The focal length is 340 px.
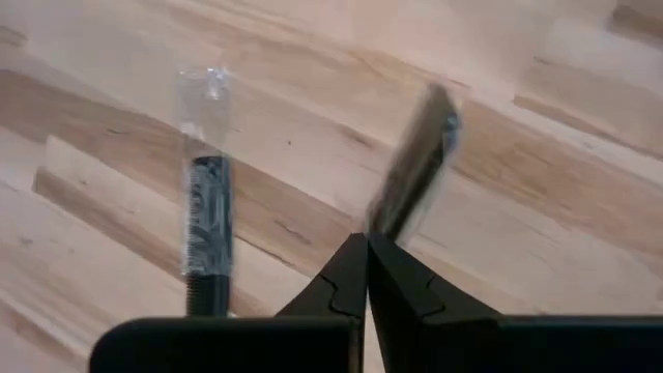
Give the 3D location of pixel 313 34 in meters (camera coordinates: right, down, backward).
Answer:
(-0.014, -0.088, -0.193)

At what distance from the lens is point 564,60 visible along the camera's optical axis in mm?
164

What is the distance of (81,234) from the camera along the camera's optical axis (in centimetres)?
23.4

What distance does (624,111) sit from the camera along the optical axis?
6.25 inches

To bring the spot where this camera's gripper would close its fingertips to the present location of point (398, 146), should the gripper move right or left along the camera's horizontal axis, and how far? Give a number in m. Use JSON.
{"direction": "right", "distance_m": 0.023}

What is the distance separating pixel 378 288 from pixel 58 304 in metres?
0.268

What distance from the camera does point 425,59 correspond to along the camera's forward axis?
179mm

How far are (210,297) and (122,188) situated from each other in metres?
0.097

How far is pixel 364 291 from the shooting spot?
68 mm

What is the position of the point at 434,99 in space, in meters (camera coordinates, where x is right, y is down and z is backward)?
(0.052, -0.046, -0.178)

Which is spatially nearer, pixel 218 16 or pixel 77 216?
pixel 218 16

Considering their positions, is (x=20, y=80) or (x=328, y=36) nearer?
(x=328, y=36)

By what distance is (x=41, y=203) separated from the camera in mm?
242

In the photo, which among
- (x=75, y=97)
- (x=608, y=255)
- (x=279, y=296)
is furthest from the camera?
(x=75, y=97)

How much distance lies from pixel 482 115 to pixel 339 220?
0.095 m

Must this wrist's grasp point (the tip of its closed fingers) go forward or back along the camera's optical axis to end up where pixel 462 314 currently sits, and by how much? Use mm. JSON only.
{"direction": "back", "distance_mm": 52}

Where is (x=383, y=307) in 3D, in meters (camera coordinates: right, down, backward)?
(0.011, 0.030, -0.082)

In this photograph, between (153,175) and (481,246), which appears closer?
(481,246)

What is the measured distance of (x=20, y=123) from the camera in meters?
0.245

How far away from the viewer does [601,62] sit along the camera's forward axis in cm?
16.0

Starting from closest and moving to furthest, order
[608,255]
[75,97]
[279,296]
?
[608,255], [279,296], [75,97]

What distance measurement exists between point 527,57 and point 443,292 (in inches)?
6.03

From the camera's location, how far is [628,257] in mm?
159

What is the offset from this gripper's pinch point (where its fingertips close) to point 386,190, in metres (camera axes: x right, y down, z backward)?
(0.017, -0.017, -0.076)

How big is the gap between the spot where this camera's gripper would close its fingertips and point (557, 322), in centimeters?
7.5

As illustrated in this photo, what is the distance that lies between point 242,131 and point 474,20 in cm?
14.3

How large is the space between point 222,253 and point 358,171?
0.324 ft
